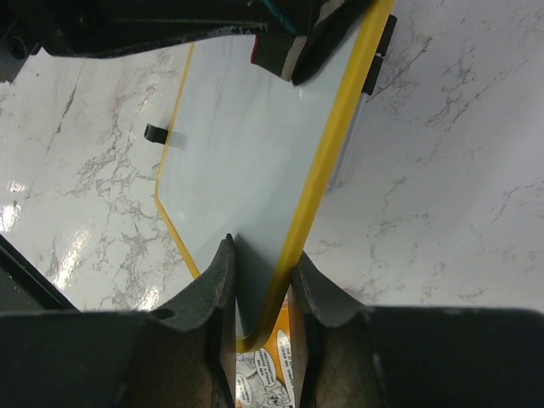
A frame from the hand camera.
Which is closer to where the photo was taken from, point (280, 121) or point (29, 70)?
point (280, 121)

What's the camera depth reading for point (47, 136) in millimeters? Leave out the unit.
360

Compute the norm of the vector from point (523, 23) to point (63, 301). In millimeters, please. Leave out the unit.
495

